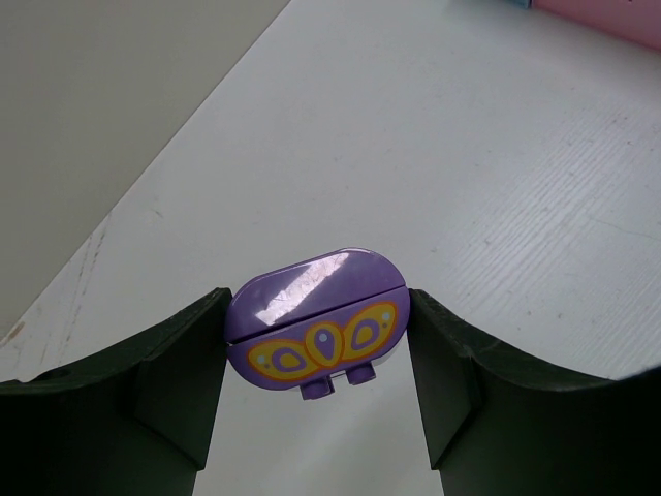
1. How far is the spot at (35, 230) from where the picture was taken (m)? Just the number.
0.437
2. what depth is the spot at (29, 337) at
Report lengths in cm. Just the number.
47.7
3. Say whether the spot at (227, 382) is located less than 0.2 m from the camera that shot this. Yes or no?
No
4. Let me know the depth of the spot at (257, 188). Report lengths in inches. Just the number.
16.3
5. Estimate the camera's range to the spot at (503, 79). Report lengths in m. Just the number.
0.350
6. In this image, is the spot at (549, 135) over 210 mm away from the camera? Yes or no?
Yes
